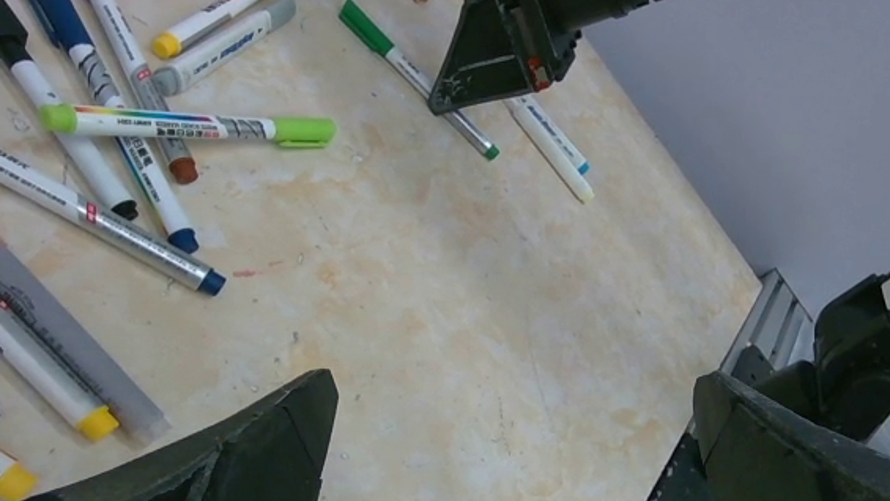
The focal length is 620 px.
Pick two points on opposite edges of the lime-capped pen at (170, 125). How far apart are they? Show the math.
Physical span ≈ 13.5 cm
Opposite edges: (41, 118), (335, 134)
Span in the image = √((335 − 41)² + (134 − 118)²) = 294 px
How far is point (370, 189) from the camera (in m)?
0.345
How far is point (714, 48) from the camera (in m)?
0.696
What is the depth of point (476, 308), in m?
0.357
